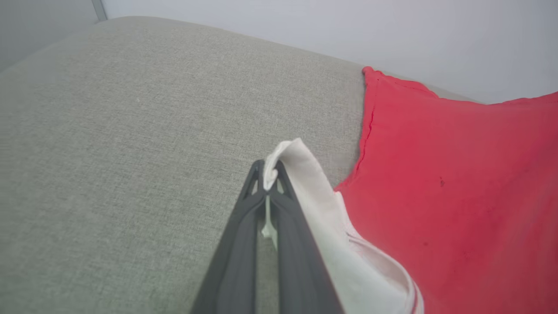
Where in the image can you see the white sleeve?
(300, 174)

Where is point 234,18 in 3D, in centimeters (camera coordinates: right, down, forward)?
(-11.2, -34.9, 51.9)

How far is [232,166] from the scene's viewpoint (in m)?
0.190

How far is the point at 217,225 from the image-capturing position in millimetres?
161

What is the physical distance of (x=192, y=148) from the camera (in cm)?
19.3

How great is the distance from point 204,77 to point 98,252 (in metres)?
0.205

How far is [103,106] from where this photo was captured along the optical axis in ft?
0.676

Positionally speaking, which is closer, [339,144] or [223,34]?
[339,144]

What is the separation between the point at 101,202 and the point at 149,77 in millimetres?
159

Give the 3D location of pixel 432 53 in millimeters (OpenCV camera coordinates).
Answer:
(383, -259, 513)

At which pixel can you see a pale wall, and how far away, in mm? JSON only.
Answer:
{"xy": [304, 22], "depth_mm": 504}

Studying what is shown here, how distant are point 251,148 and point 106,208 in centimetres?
12.1

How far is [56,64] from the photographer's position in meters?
0.239

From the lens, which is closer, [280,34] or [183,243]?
[183,243]

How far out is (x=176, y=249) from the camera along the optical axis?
14.7cm

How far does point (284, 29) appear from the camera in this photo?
1.709 feet

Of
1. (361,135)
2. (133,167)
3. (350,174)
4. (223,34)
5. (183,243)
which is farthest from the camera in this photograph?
(223,34)

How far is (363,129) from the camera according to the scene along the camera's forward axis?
0.254 m

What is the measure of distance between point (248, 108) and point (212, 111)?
3.9 centimetres
